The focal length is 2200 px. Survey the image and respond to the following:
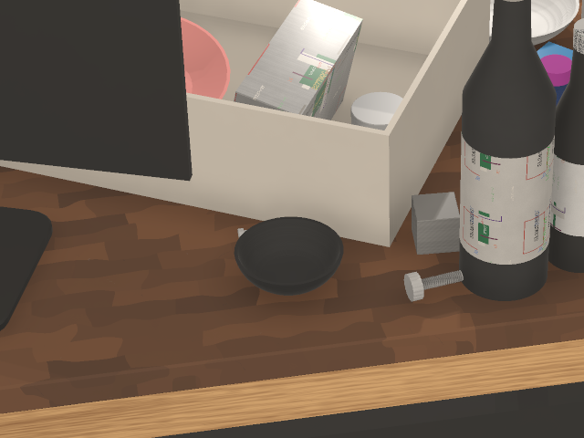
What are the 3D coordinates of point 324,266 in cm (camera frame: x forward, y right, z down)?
(189.3, 2.8, 4.1)

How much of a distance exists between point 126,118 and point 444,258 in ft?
1.060

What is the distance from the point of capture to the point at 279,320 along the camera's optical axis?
185.0cm

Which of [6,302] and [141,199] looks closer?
[6,302]

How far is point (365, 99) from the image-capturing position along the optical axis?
6.742 ft

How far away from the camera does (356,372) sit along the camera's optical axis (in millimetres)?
2872

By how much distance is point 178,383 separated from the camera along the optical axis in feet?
5.976

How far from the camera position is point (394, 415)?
59.48 inches

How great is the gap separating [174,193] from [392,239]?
0.204m

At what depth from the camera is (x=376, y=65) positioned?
7.031 ft

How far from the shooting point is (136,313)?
6.114 ft

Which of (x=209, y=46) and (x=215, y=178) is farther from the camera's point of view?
(x=209, y=46)

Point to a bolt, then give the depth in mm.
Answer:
(421, 285), 1850 mm

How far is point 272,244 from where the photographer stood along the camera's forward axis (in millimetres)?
1913

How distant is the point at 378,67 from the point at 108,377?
0.495 m

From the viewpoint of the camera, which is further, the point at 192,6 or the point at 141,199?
the point at 192,6

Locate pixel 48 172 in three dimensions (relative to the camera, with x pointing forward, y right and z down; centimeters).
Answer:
(201.9, -22.3, -4.3)

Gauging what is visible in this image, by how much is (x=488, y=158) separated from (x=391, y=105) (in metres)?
0.285
